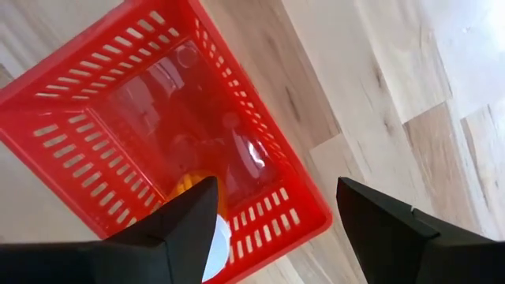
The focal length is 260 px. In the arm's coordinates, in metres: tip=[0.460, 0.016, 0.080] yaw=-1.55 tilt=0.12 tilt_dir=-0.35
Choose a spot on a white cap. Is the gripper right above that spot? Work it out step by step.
White cap: at (219, 247)
Going straight down, the gripper lands at: (268, 147)
Error right in the picture: about -0.029 m
Error up in the picture: about -0.040 m
Picture right, in the arm's axes = (cos(yaw), sin(yaw)) = (cos(-1.55), sin(-1.55)) = (0.021, -1.000)
Picture up, in the arm's axes = (-sin(yaw), cos(yaw)) = (1.000, 0.021)
Move = error right * picture right + error up * picture up = -0.029 * (0.021, -1.000) + (-0.040) * (1.000, 0.021) = (-0.041, 0.028) m
New position = tip + move = (0.460, 0.016) + (-0.041, 0.028) = (0.419, 0.044) m
Length of the move = sqrt((-0.041)^2 + 0.028^2) = 0.050 m
Lined up (within 0.02 m)? 0.050 >= 0.02, so no
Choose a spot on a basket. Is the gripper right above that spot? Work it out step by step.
Basket: at (136, 111)
Going straight down, the gripper lands at: (268, 147)
Error right in the picture: about -0.089 m
Error up in the picture: about 0.023 m
Picture right, in the arm's axes = (cos(yaw), sin(yaw)) = (cos(-1.55), sin(-1.55)) = (0.021, -1.000)
Picture up, in the arm's axes = (-sin(yaw), cos(yaw)) = (1.000, 0.021)
Move = error right * picture right + error up * picture up = -0.089 * (0.021, -1.000) + 0.023 * (1.000, 0.021) = (0.021, 0.089) m
New position = tip + move = (0.460, 0.016) + (0.021, 0.089) = (0.481, 0.105) m
Length of the move = sqrt(0.021^2 + 0.089^2) = 0.091 m
Lined up (within 0.02 m)? 0.091 >= 0.02, so no
